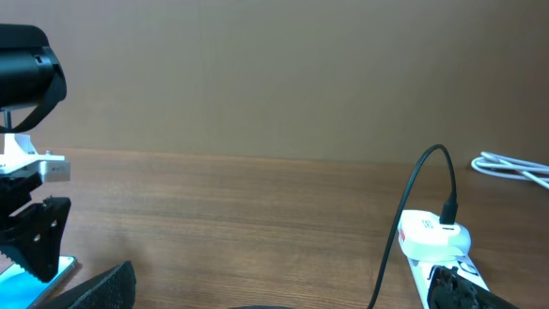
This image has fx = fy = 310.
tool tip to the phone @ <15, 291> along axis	157 millimeters
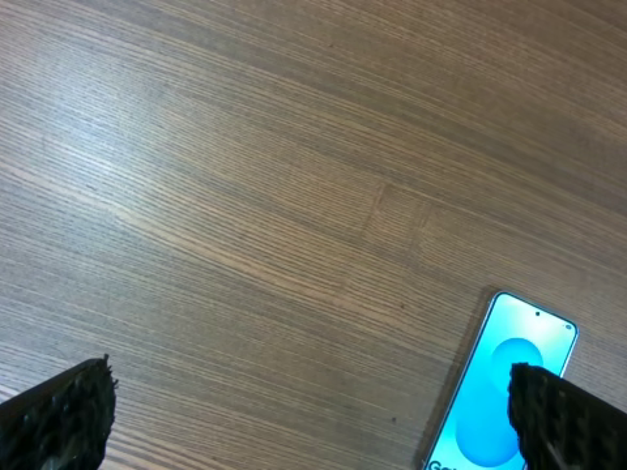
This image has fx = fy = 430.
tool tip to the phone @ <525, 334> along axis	172 millimeters
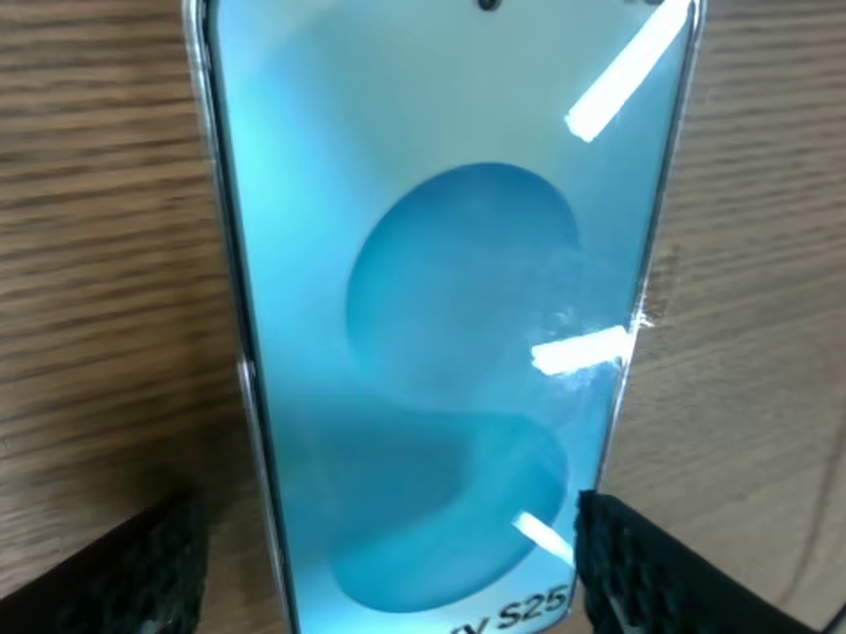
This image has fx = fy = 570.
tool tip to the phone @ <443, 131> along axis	15 millimeters
